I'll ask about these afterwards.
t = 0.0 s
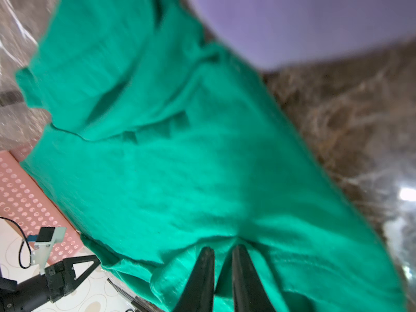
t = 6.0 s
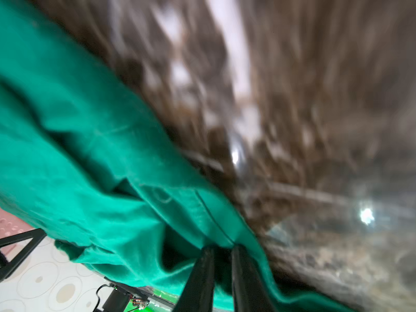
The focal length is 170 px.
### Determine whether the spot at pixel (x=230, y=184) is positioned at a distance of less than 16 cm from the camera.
Yes

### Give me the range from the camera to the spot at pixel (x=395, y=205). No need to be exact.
Close to 4 cm.

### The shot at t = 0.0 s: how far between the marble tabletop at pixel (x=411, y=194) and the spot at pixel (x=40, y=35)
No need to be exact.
Roughly 22 cm.

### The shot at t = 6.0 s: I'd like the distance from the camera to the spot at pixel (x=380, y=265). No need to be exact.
About 6 cm from the camera.

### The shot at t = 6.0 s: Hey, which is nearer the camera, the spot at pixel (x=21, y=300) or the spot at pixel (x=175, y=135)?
The spot at pixel (x=175, y=135) is closer.

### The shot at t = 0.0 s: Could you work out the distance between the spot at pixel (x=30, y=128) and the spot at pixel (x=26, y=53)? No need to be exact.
Around 15 cm, point to point.

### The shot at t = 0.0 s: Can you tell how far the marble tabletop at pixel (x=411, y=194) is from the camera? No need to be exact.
5 cm or so.

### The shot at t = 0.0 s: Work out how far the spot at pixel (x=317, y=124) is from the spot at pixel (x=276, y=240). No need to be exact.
Estimated: 6 cm.

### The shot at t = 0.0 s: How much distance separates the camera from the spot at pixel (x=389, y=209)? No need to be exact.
It's about 6 cm away.

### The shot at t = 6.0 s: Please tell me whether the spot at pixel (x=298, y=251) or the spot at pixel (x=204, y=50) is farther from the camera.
The spot at pixel (x=298, y=251) is deeper.

